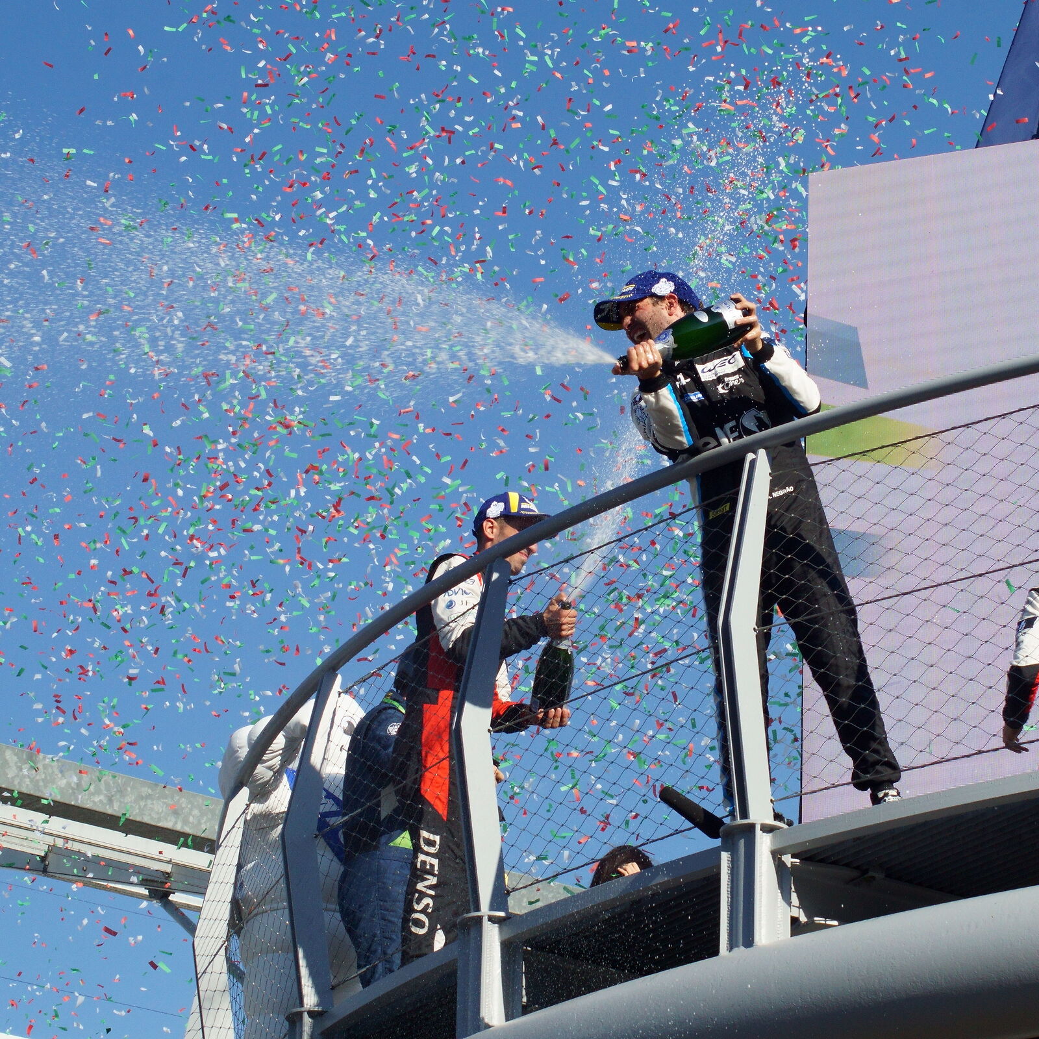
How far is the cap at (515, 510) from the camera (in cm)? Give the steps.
Opposite edges: (475, 536), (546, 513)
Real size ~ 23.2 cm
Size in the image = sqrt((546 - 475)**2 + (536 - 513)**2) = 75 px
Focal length ~ 4530 px
Distance from the camera = focal length * real size / size in the image = 4530 * 23.2 / 75 = 1401.3 cm
